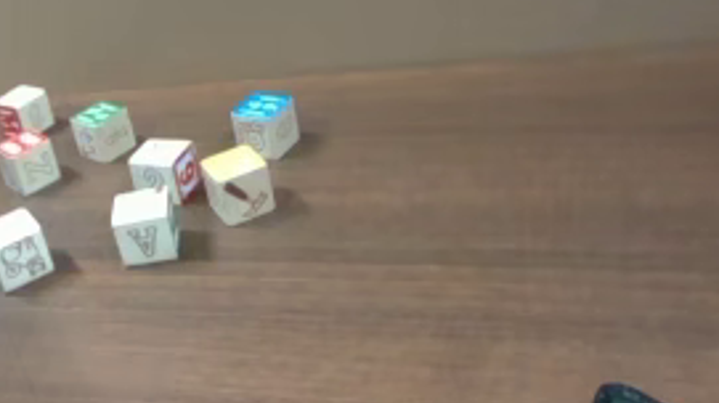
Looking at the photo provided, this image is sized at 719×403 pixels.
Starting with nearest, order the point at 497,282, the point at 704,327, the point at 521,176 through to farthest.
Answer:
the point at 704,327 → the point at 497,282 → the point at 521,176

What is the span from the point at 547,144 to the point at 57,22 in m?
0.377

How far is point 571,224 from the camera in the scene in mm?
446

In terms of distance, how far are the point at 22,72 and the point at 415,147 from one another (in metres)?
0.348

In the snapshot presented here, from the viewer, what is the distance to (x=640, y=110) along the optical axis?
53.2cm

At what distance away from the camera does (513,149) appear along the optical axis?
0.510m

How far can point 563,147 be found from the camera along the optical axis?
50.7 cm

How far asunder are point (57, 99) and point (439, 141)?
323 mm

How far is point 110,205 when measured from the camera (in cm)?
50.7

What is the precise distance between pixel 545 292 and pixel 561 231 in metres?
0.047

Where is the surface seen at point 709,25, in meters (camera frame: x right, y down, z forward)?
(0.216, -0.114, 0.595)

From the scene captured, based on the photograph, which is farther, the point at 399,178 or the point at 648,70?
the point at 648,70

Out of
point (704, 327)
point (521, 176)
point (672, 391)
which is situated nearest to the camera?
point (672, 391)

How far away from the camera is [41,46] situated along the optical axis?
0.655 metres

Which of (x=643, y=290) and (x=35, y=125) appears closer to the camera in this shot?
(x=643, y=290)

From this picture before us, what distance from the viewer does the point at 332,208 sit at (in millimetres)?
479

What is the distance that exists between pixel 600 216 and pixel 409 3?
224mm

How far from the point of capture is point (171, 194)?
0.455 m

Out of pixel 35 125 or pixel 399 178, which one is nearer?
pixel 399 178

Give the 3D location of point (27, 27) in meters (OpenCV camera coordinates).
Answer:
(-0.264, -0.138, 0.647)

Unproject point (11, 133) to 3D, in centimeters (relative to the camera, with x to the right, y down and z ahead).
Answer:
(-25.2, -4.7, 59.4)

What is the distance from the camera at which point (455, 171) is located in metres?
0.498

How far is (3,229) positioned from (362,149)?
215 millimetres
